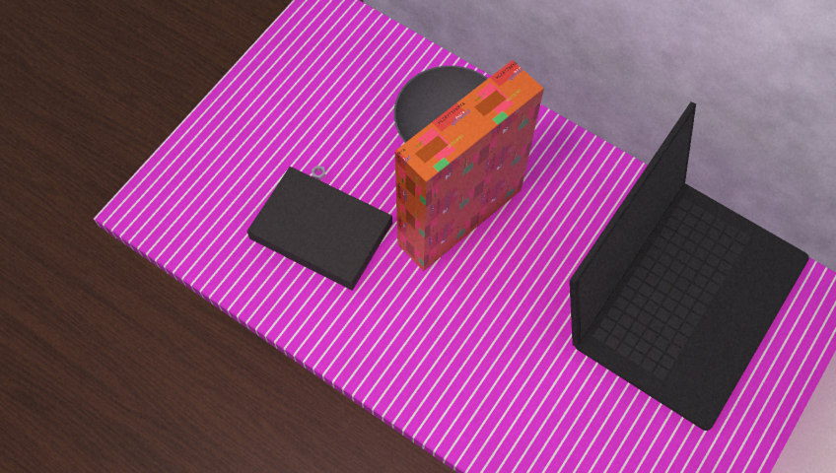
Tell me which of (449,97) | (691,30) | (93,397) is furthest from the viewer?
(93,397)

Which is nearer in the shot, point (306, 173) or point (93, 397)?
point (306, 173)

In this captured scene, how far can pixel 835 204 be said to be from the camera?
153.4cm

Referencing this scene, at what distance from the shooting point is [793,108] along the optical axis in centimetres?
142.2

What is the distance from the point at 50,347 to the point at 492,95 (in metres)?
1.305

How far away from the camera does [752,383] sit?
4.475 feet

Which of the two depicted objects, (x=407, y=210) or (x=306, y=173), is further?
(x=306, y=173)

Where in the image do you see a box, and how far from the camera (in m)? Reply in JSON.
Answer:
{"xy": [465, 164], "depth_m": 1.227}

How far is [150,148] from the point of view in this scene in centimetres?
230.6

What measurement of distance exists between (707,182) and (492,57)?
43.7 centimetres

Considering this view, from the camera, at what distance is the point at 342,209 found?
1.437m

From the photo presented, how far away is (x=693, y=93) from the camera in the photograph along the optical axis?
1.527m

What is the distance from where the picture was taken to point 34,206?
224.2cm

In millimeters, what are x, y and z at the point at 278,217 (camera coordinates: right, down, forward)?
(-202, -28, 1431)

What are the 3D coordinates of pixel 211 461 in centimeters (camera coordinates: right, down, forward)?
(-41.8, 45.6, 200.7)

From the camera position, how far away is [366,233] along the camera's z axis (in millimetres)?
1422

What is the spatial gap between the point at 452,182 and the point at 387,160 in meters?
0.280

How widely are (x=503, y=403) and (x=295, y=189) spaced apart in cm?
43.0
